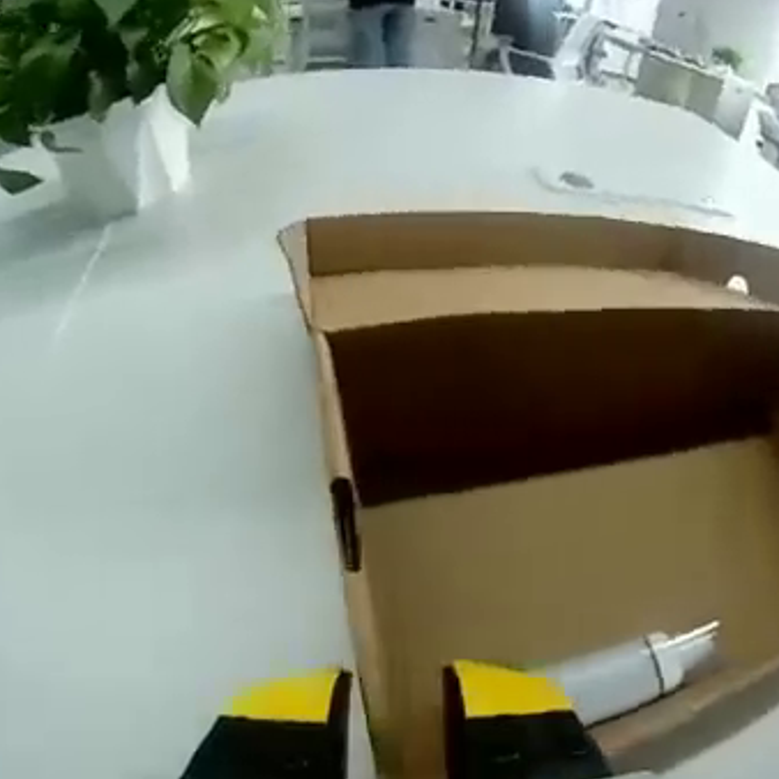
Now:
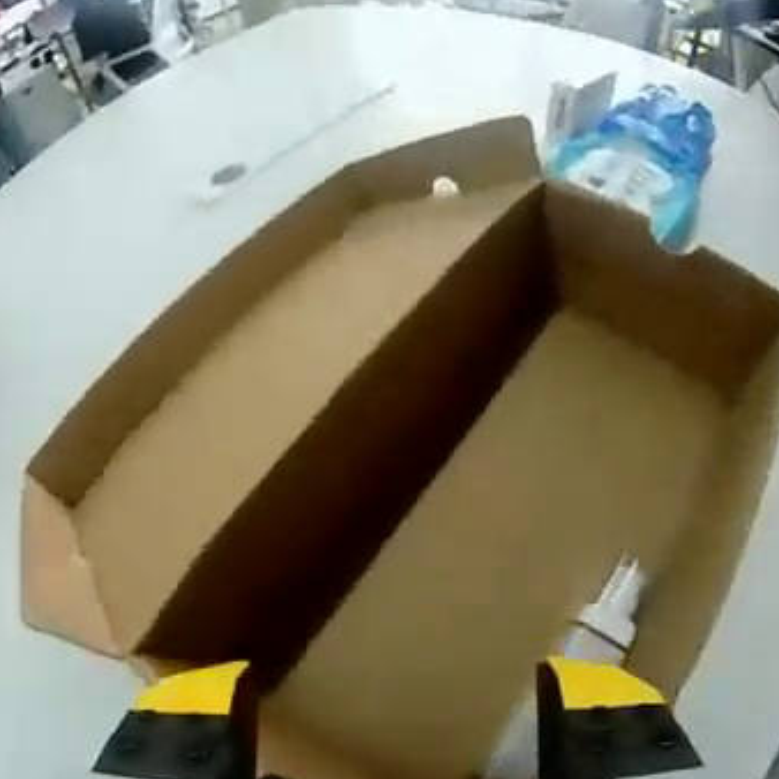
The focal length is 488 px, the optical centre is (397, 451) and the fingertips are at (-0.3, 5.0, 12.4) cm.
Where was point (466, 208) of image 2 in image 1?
[748, 300]
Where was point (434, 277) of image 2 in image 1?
[700, 305]
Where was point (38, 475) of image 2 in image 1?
[310, 229]
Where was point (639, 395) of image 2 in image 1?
out of view
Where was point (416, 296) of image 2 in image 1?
[679, 304]
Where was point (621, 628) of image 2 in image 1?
[673, 673]
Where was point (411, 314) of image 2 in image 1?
[670, 311]
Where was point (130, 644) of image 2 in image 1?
[322, 327]
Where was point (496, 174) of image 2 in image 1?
out of view
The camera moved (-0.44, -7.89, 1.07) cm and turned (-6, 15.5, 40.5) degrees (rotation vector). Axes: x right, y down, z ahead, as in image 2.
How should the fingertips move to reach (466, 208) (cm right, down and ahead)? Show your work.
Match in image 1: (748, 300)
Lens distortion: too large to triangulate
Depth by eye: about 24.0 cm
Right of the camera: about 3.7 cm
Down from the camera: about -13.2 cm
From the fingertips = (right, down, depth) - fingertips = (3.7, -13.2, 24.0) - (-0.3, 5.0, 12.4) = (4.0, -18.2, 11.6) cm
Between the fingers? no
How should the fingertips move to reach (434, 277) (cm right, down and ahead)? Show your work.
Match in image 1: (700, 305)
Lens distortion: too large to triangulate
Depth by eye: about 19.6 cm
Right of the camera: about 1.5 cm
Down from the camera: about -7.3 cm
From the fingertips = (right, down, depth) - fingertips = (1.5, -7.3, 19.6) - (-0.3, 5.0, 12.4) = (1.8, -12.3, 7.2) cm
Between the fingers? no
